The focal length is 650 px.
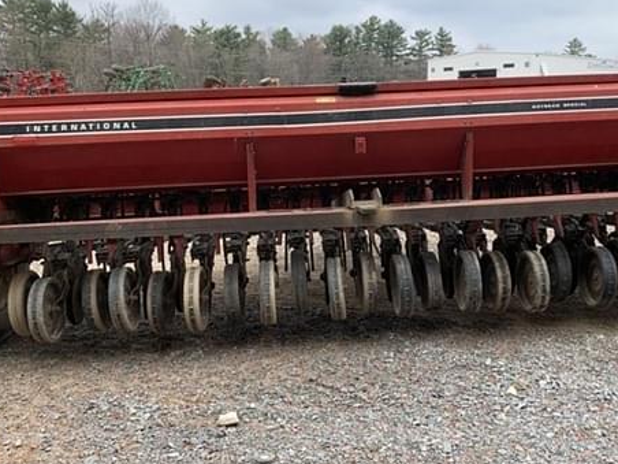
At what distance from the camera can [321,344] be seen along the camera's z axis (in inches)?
150

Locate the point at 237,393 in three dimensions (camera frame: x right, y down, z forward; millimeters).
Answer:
(-343, 779, 3206)

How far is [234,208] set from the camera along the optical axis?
4492mm

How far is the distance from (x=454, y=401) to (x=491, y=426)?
265 mm

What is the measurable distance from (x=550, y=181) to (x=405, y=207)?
1.48 m

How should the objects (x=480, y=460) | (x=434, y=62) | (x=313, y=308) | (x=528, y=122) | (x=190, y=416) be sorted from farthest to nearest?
(x=434, y=62)
(x=313, y=308)
(x=528, y=122)
(x=190, y=416)
(x=480, y=460)

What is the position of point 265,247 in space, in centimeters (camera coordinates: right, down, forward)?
(-26, 9, 397)

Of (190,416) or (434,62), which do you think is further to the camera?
(434,62)

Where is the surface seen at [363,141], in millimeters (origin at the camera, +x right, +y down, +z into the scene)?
(328, -546, 3897)

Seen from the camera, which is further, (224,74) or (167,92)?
(224,74)

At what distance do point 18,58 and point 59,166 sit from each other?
169 ft

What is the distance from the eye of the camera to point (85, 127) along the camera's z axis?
383 centimetres

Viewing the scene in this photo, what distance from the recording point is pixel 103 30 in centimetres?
5239

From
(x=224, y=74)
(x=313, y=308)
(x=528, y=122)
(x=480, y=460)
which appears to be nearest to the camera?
(x=480, y=460)

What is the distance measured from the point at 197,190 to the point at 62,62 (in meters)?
48.0

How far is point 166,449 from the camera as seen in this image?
2.73 meters

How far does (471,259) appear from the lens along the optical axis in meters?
3.80

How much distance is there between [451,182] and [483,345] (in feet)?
4.27

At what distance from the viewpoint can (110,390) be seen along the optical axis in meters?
3.39

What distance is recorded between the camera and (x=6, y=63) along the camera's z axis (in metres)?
50.8

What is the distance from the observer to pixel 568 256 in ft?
12.9

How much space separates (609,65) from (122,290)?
1396 inches

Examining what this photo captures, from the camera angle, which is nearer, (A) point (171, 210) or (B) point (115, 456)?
(B) point (115, 456)
